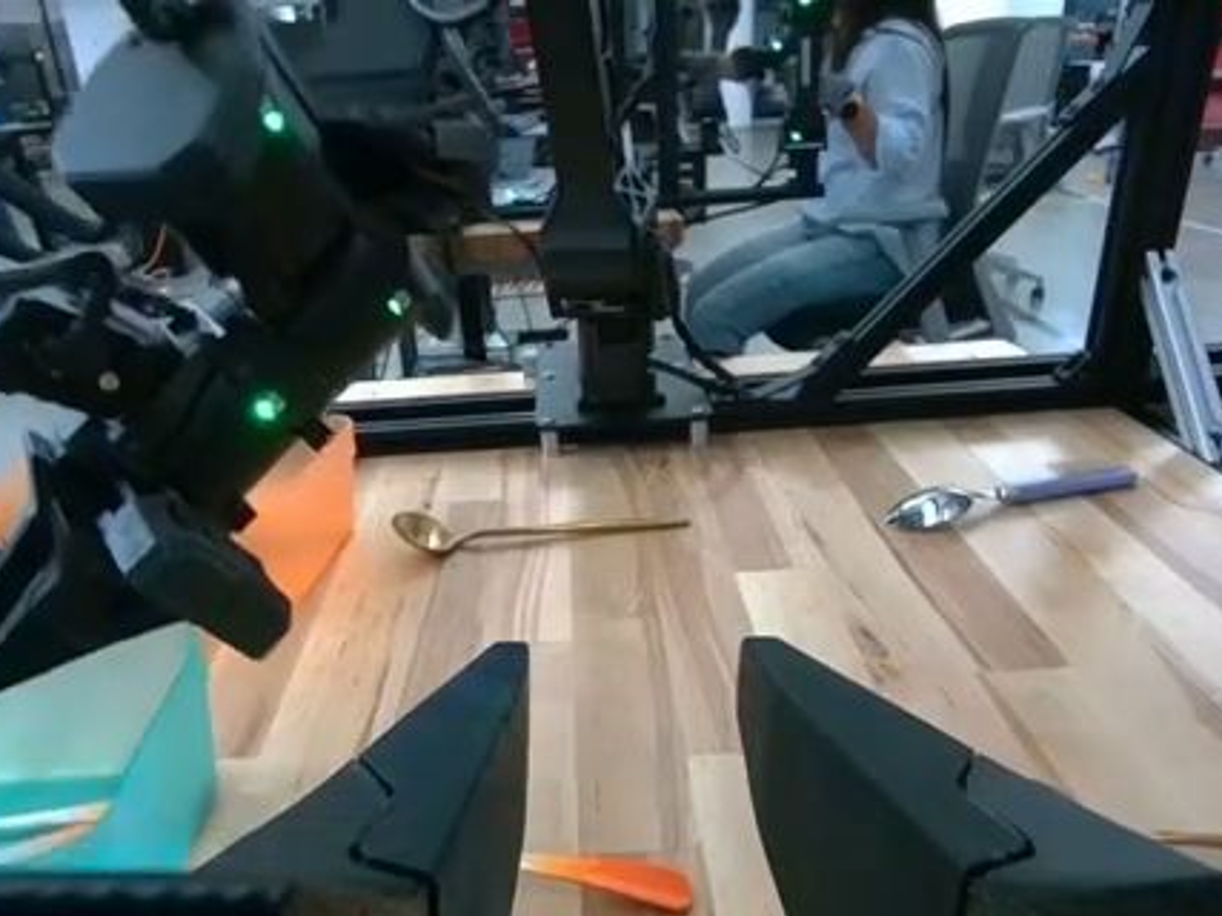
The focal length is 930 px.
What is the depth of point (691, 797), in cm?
34.9
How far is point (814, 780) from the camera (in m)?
0.08
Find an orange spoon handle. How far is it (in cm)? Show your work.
Position in the image: (648, 883)
Edges: (542, 853), (690, 895)
Apparent size = √((690 − 542)² + (895 − 853)²) = 154 px
True size ≈ 5.3 cm
Distance from the camera = focal length × true size ÷ apparent size = 930 × 5.3 ÷ 154 = 32.0 cm
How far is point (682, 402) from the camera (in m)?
0.67
